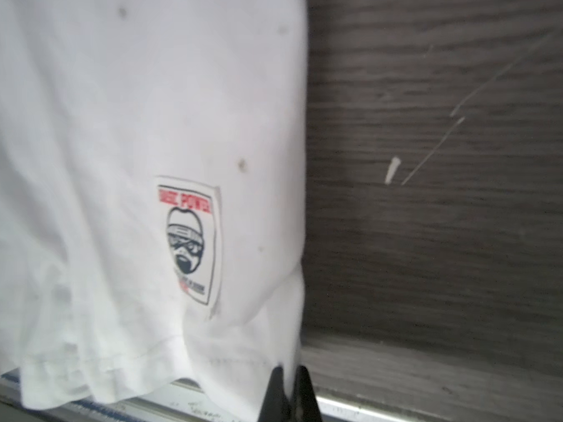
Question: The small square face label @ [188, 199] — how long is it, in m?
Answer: approximately 0.048 m

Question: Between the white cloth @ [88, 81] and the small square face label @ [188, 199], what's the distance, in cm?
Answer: approximately 4.9 cm

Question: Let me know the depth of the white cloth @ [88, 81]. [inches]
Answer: approximately 3.7 in

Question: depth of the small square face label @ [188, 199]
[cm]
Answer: approximately 9.7 cm

